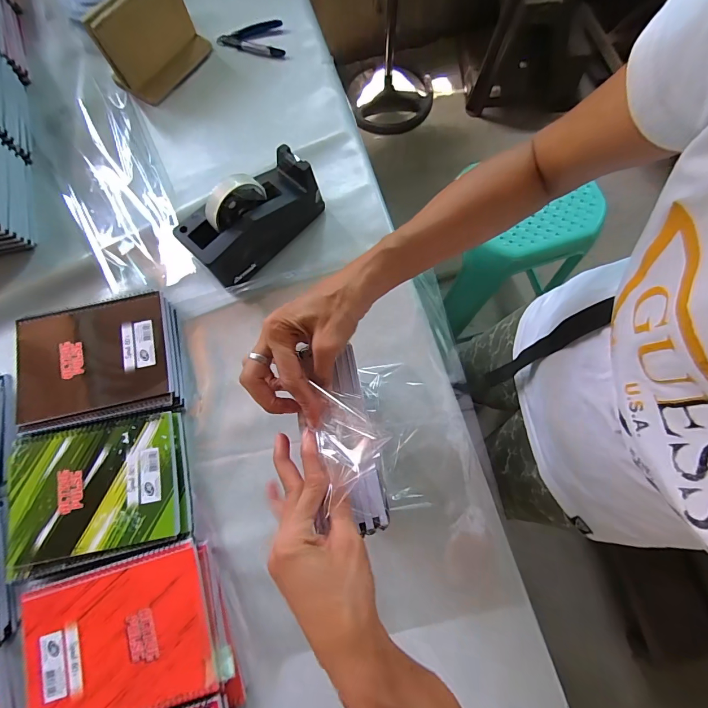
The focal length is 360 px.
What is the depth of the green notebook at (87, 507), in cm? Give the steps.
Edge pixels: (8, 510), (188, 475)
True size ≈ 22.6 cm
Size in pixels = √((188 − 8)² + (510 − 475)²) = 183 px
Depth = focal length × true size ÷ size in pixels = 360 × 22.6 ÷ 183 = 44.5 cm
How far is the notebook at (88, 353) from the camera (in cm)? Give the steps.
Edge pixels: (16, 377), (179, 346)
True size ≈ 22.3 cm
Size in pixels = √((179 − 16)² + (377 − 346)²) = 166 px
Depth = focal length × true size ÷ size in pixels = 360 × 22.3 ÷ 166 = 48.4 cm
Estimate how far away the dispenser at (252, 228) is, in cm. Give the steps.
Edge pixels: (201, 262), (310, 164)
True size ≈ 20.5 cm
Size in pixels = √((310 − 201)² + (262 − 164)²) = 147 px
Depth = focal length × true size ÷ size in pixels = 360 × 20.5 ÷ 147 = 50.2 cm
